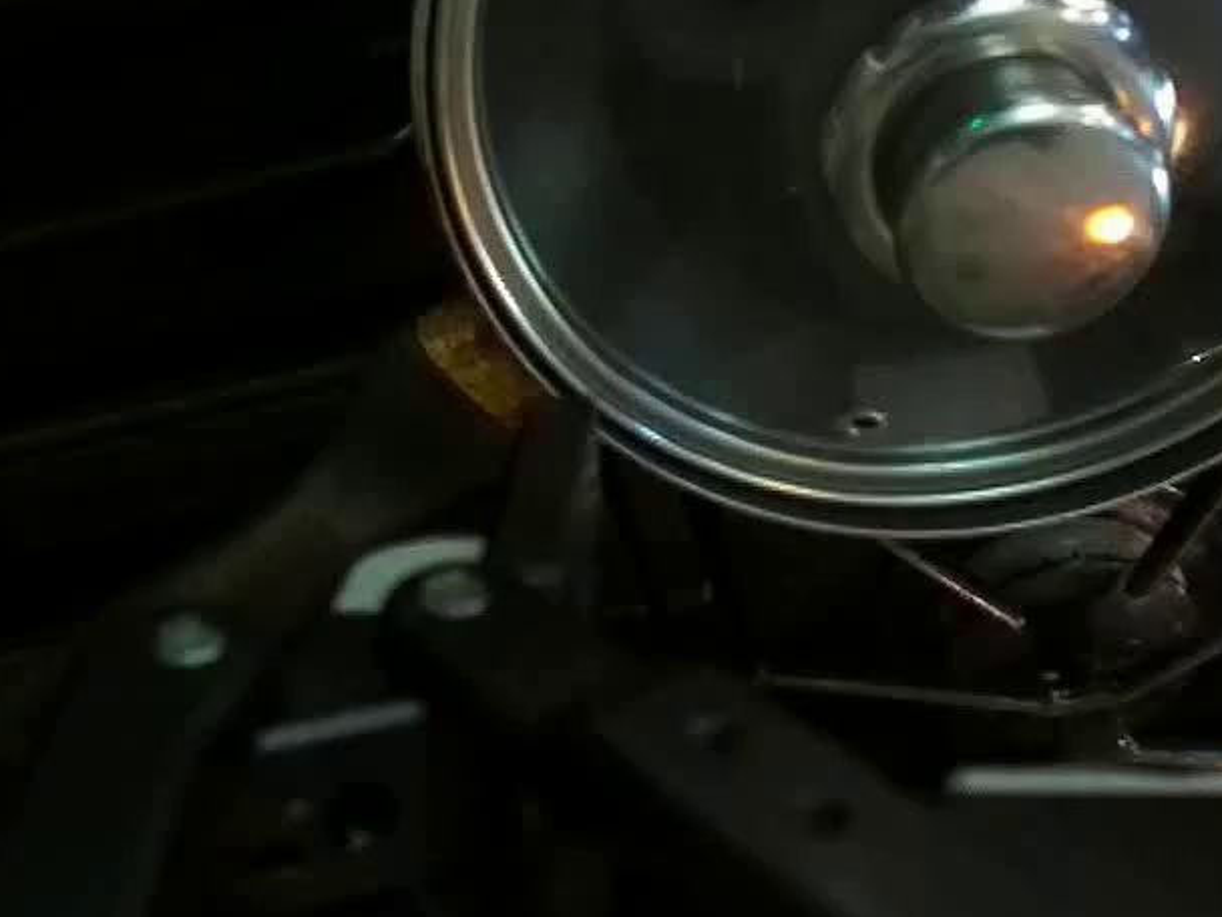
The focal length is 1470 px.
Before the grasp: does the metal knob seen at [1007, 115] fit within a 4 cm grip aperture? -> no
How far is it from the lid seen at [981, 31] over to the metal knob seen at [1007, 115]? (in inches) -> 0.8
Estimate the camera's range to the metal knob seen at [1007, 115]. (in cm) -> 22.8
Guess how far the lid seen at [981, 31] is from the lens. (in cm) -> 24.2
